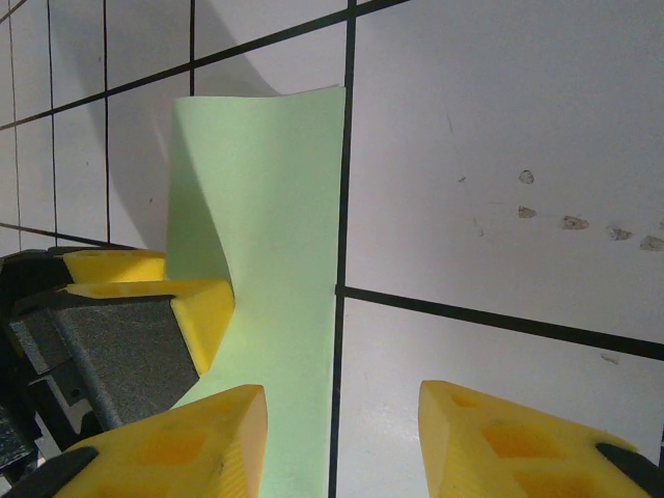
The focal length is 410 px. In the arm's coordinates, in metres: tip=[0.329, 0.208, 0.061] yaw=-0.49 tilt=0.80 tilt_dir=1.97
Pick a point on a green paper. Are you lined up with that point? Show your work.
Green paper: at (256, 173)
Going straight down, the gripper lands at: (437, 358)
Gap right in the picture: about -0.081 m
Gap up in the picture: about 0.070 m
Picture right, in the arm's axes = (cos(yaw), sin(yaw)) = (cos(-0.49), sin(-0.49)) = (0.882, -0.471)
Picture up, in the arm's axes = (-sin(yaw), cos(yaw)) = (0.471, 0.882)
Move = gap right * picture right + gap up * picture up = -0.081 * (0.882, -0.471) + 0.070 * (0.471, 0.882) = (-0.038, 0.100) m
Target = tip + move = (0.329, 0.208) + (-0.038, 0.100) = (0.291, 0.308) m
Length of the move = sqrt((-0.038)^2 + 0.100^2) = 0.107 m
Lined up (within 0.02 m)? 0.107 >= 0.02, so no
